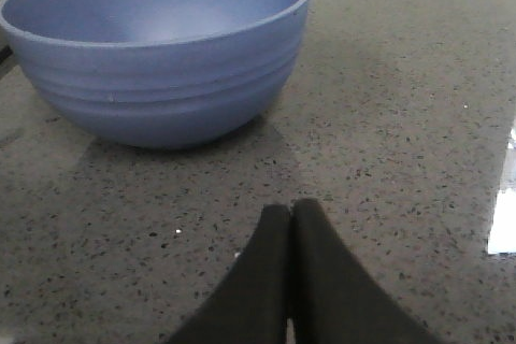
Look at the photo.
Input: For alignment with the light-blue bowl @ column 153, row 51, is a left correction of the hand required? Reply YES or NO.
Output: YES
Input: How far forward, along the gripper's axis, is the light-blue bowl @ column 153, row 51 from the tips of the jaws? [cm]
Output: The forward distance from the fingertips along the gripper's axis to the light-blue bowl @ column 153, row 51 is 9.5 cm.
